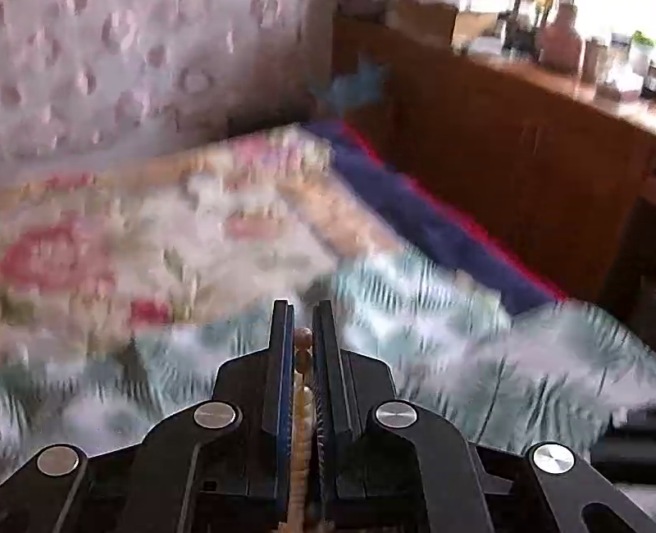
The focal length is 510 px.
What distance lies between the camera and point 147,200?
45.86 inches

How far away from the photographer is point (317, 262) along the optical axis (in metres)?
0.996

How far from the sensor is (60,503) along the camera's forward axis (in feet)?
0.194

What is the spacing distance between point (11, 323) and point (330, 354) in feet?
2.894

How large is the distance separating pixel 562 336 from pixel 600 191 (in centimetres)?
101.5

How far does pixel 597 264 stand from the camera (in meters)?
1.352

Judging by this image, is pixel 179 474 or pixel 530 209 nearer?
pixel 179 474

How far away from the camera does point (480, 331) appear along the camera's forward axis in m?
0.842

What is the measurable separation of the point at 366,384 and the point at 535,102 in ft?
4.872

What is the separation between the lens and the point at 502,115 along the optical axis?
1.476 meters

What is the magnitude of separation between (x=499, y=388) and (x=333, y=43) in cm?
201.9

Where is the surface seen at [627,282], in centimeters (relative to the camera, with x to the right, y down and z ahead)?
(96.1, 8.4, 142.2)

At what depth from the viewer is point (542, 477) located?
0.069 metres

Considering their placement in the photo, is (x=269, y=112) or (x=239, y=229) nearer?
(x=239, y=229)

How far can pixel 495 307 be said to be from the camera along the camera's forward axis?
2.929 ft

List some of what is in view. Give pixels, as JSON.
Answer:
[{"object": "cream beaded necklace", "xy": [302, 421]}]

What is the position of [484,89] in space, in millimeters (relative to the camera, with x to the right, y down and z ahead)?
(511, -554, 1500)

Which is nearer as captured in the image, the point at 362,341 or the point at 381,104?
the point at 362,341
